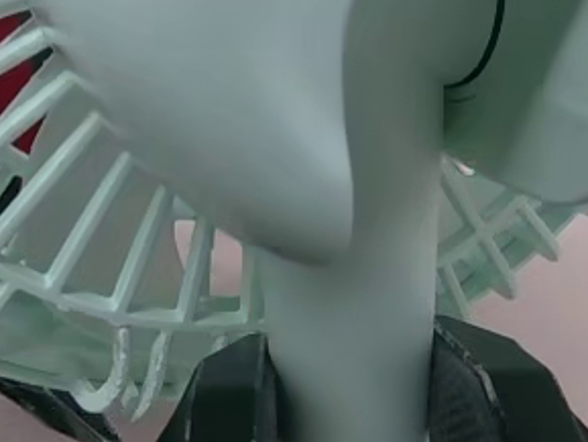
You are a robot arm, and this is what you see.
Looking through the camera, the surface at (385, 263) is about 7.4 centimetres away.
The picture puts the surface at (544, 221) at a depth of 10.7 centimetres.
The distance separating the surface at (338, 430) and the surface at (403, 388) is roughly 0.8 centimetres.
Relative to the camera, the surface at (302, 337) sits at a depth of 7.9 centimetres.
